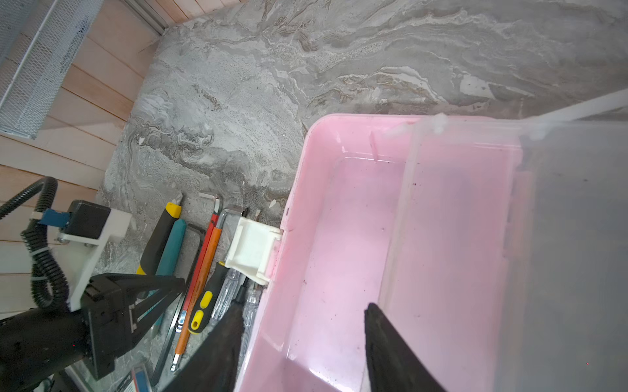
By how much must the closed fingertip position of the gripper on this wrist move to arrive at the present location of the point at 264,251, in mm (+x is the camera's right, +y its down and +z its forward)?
(-31, 2, 113)

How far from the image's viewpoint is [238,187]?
32.7 cm

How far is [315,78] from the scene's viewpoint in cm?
31.9

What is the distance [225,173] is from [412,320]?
11.64 inches

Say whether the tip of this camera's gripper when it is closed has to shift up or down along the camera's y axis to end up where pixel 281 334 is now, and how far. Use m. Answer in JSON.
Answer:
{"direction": "down", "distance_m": 0.081}

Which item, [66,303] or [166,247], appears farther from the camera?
[166,247]

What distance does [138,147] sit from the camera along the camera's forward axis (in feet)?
1.57

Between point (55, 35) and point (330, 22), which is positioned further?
point (55, 35)

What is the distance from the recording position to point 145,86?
54.6cm

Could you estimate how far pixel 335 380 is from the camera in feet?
0.68

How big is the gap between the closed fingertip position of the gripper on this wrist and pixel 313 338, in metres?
0.16

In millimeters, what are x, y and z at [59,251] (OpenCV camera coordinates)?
(-216, 50, 199)

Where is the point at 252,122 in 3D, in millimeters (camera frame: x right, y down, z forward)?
(-73, -105, 350)

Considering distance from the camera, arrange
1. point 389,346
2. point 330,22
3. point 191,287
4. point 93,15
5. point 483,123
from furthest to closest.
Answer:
point 93,15 > point 330,22 > point 191,287 > point 483,123 > point 389,346

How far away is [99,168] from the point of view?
57.1cm

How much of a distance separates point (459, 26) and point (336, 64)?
5.67 inches

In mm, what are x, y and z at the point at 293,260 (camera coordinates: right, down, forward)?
(-5, 61, 211)

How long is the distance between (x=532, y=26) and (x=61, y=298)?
19.73 inches

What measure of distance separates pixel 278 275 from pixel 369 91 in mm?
231

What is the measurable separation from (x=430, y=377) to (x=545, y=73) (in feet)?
0.93

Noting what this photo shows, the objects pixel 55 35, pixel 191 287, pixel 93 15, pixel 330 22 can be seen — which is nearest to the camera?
pixel 191 287

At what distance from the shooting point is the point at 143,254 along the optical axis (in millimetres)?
355

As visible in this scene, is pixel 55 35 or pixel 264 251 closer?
pixel 264 251

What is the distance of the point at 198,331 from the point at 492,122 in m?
0.34

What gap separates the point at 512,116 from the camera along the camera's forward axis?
0.21m

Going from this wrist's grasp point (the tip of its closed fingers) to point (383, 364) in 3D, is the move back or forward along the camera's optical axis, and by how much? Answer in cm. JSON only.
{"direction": "back", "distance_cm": 2.0}

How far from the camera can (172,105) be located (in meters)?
0.47
